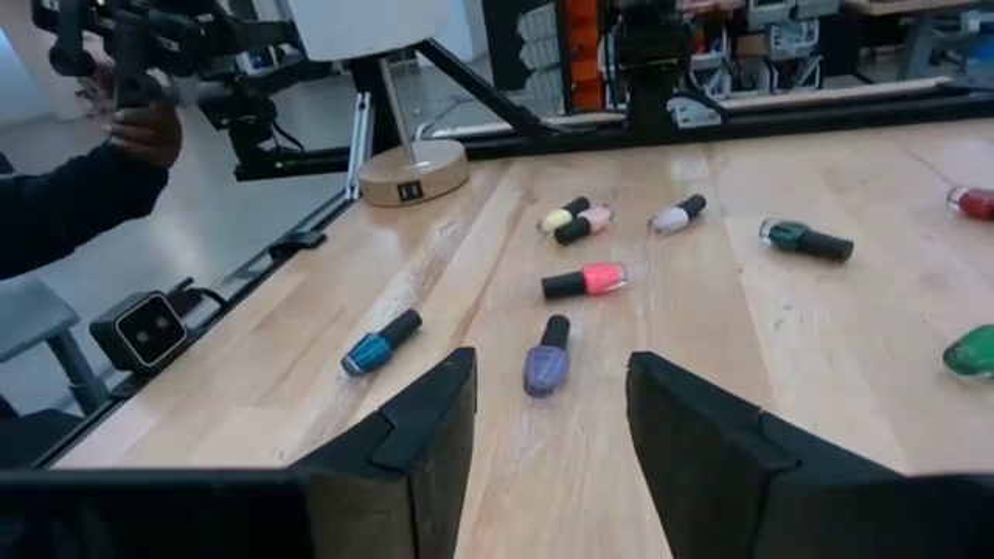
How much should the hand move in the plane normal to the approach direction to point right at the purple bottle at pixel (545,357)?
1.7 cm to the right, 9.1 cm down
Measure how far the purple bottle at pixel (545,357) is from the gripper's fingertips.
around 19.2 cm
